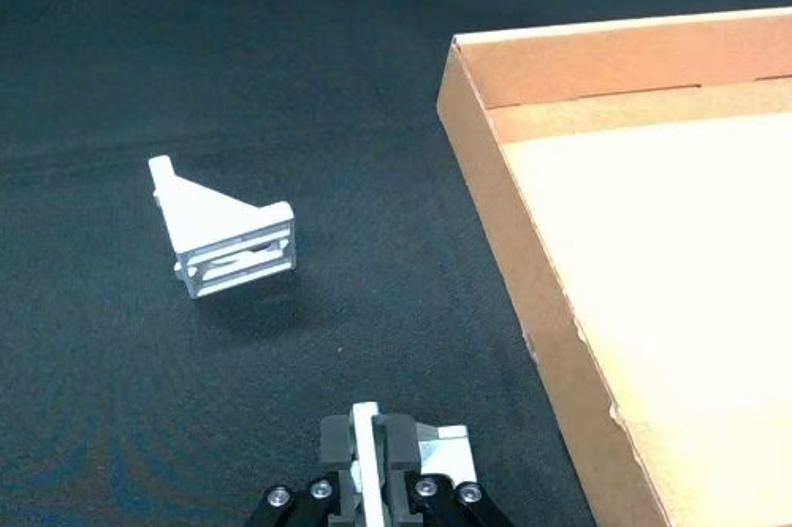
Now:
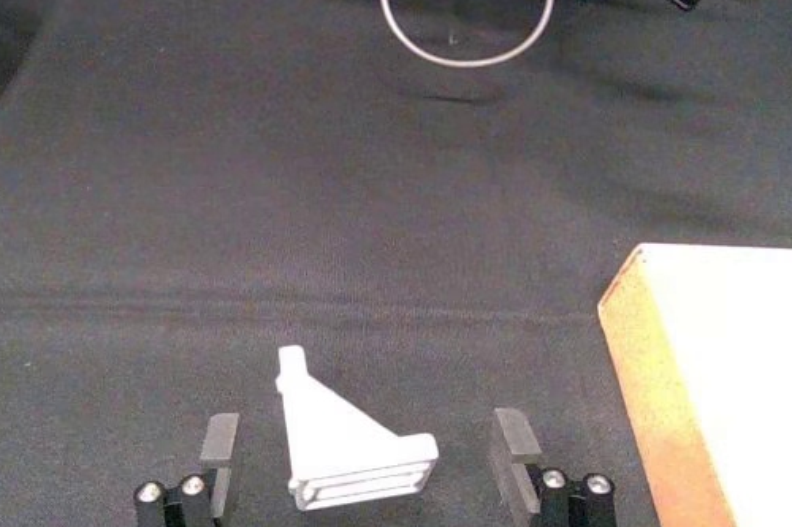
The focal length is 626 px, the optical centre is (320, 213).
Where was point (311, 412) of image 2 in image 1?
[183, 205]
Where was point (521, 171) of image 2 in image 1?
[364, 9]
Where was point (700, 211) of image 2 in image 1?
[522, 22]
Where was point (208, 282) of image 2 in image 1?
[85, 138]
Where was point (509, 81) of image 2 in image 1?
out of view
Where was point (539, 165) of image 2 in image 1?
[380, 2]
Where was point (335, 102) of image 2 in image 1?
out of view
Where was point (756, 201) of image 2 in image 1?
[568, 8]
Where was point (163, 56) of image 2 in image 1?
out of view
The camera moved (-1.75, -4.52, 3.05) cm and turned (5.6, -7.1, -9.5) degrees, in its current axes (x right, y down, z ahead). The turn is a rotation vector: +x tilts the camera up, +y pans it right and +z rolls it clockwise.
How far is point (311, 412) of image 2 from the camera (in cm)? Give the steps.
Same point in image 1: (183, 205)
Lens distortion: small
Corrected for the turn = (183, 205) rotated by (-5.6, 7.1, 9.5) degrees = (260, 250)
Parallax in y = 250 − 412 = -162 px
Pixels from centre = 250 − 213 = 37 px
Depth = (focal length × move down − pixels from centre × move ahead) ÷ parallax = (626 × (-4.52) − 37 × 3.05) ÷ (-162) = (-2829.52 − 112.85) ÷ (-162) = -2942.37 ÷ (-162) = 18.2 cm
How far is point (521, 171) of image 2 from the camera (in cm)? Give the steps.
Same point in image 1: (364, 9)
Lens distortion: small
Corrected for the turn = (364, 9) rotated by (-5.6, 7.1, 9.5) degrees = (469, 88)
Parallax in y = 88 − 171 = -83 px
Pixels from centre = 88 − 213 = -125 px
Depth = (focal length × move down − pixels from centre × move ahead) ÷ parallax = (626 × (-4.52) − (-125) × 3.05) ÷ (-83) = (-2829.52 − (-381.25)) ÷ (-83) = -2448.27 ÷ (-83) = 29.5 cm
